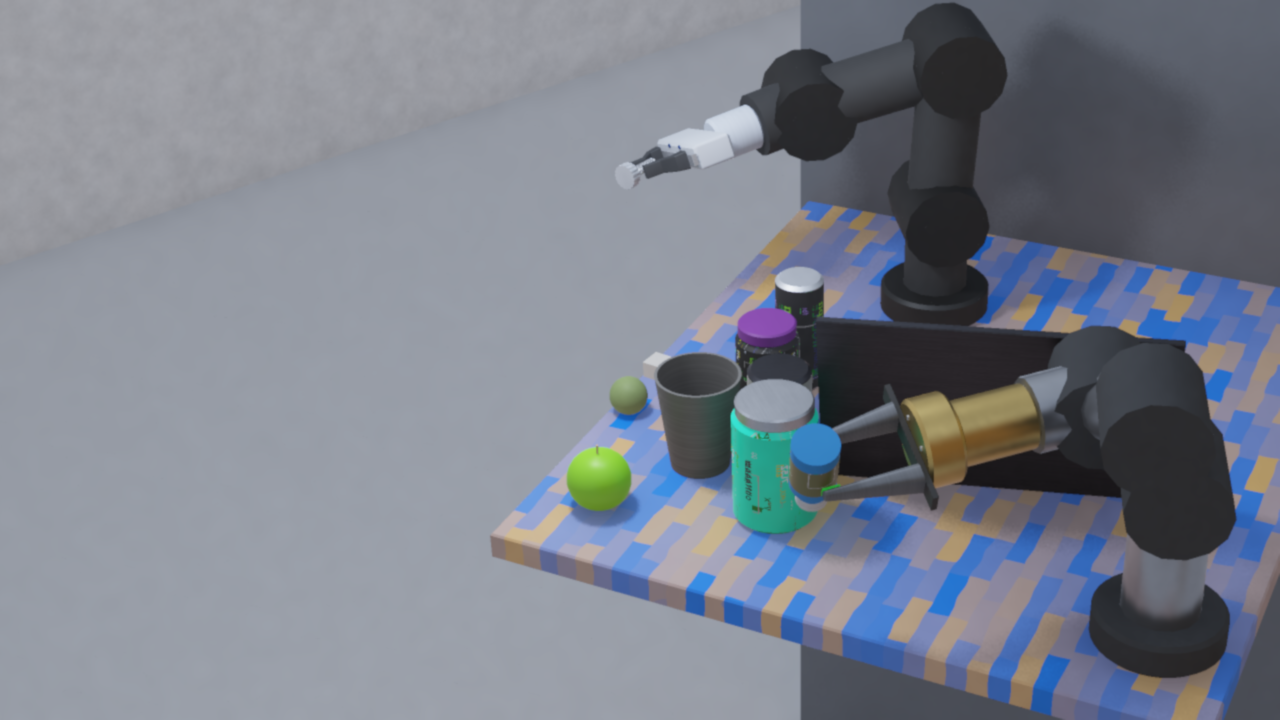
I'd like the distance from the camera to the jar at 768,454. Approx. 1.9m.
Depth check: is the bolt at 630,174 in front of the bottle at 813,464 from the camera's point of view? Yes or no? No.
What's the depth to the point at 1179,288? Approx. 2.3m.
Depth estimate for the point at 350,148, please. Approx. 5.0m.
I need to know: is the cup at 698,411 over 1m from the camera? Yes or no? Yes.
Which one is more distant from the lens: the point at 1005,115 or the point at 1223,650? The point at 1005,115.
